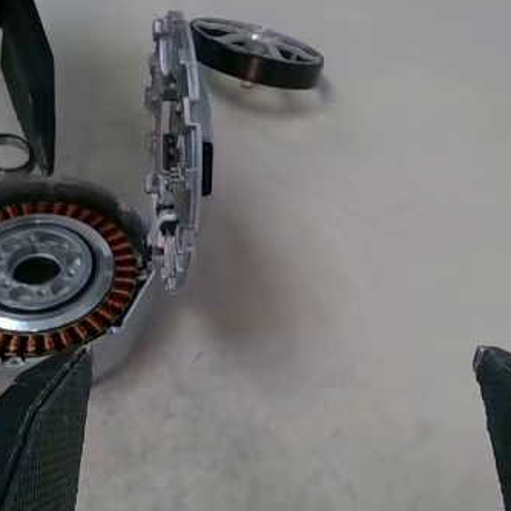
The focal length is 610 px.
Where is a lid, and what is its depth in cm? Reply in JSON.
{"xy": [180, 86], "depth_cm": 16.8}
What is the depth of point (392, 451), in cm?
21.0
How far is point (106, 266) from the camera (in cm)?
22.6
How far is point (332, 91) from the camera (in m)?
0.366
